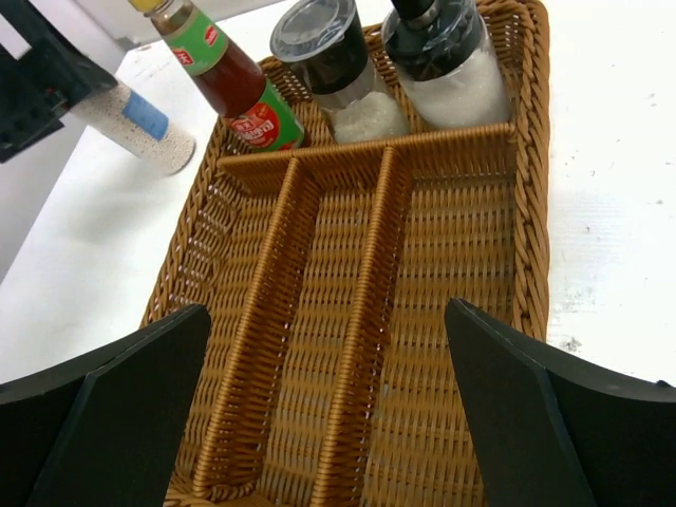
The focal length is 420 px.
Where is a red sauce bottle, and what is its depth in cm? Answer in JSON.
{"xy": [228, 78], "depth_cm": 32.0}
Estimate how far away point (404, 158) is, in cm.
30.9
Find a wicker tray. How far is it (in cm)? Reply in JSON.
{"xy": [327, 254], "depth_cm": 34.9}
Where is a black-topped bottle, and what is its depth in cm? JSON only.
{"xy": [437, 42], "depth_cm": 24.1}
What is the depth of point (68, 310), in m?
0.496
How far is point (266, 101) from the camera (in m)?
0.349
